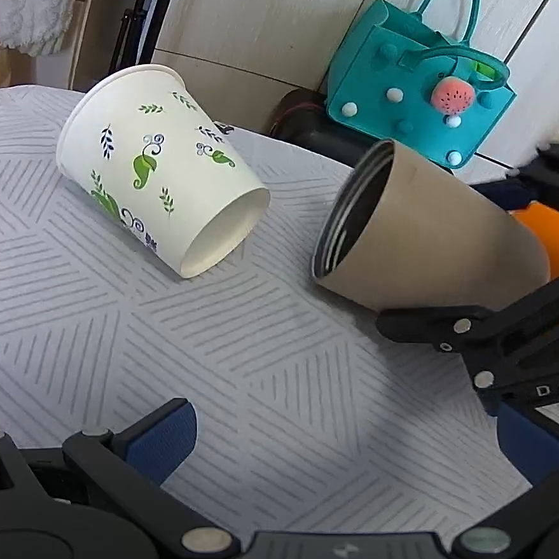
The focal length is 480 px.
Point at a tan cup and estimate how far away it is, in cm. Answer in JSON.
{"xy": [426, 246], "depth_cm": 19.5}
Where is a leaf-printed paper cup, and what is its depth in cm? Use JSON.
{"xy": [163, 167], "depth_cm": 16.8}
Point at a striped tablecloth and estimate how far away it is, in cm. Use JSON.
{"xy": [18, 306], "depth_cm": 15.1}
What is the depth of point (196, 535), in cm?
6.1
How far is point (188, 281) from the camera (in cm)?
20.2
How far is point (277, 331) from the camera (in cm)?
20.5
